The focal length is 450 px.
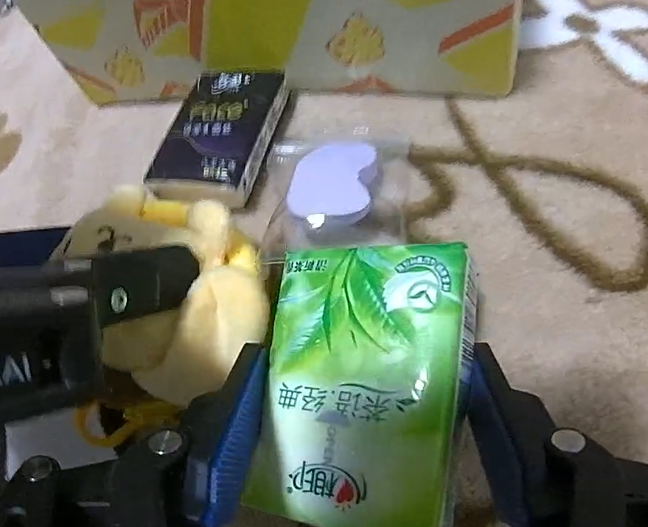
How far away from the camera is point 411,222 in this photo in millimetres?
160

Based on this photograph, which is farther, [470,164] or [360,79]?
[360,79]

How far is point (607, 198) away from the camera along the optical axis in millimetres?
142

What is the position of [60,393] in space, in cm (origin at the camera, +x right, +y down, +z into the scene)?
(-4.7, 2.3, 6.9)

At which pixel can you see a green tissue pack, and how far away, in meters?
(368, 383), 0.100 meters

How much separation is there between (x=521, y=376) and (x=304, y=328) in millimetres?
71

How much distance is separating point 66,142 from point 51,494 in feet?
0.778

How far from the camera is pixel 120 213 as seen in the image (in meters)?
0.155

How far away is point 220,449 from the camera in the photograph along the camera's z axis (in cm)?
7.9

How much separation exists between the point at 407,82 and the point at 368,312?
117 millimetres

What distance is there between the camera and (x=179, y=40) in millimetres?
184

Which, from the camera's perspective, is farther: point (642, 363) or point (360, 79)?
point (360, 79)

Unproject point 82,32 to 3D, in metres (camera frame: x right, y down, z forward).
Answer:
(-0.126, -0.113, 0.186)

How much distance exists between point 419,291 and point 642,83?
0.158 meters

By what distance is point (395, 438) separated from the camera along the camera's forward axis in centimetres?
9.3

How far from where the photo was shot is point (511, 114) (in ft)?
0.556

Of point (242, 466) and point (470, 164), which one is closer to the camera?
point (242, 466)

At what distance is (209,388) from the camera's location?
4.87 inches
